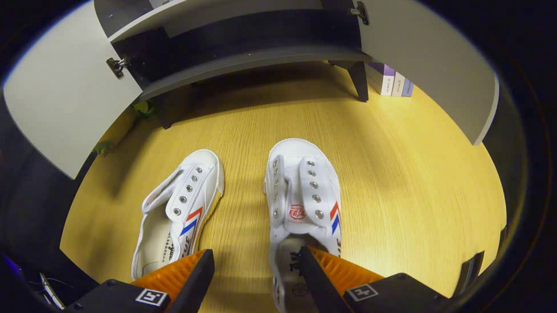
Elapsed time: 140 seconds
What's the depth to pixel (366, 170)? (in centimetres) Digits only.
24.6
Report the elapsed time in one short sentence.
The elapsed time is 140 seconds.
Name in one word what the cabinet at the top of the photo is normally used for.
Storage
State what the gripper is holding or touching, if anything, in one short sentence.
The gripper is at the heel end of the white shoe on the right and appears to be touching it.
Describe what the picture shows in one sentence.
Two white sneakers with red and blue stripes sit on a wood-coloured surface in front of a low cabinet with open doors, with a gripper's black and orange fingers at the bottom edge.
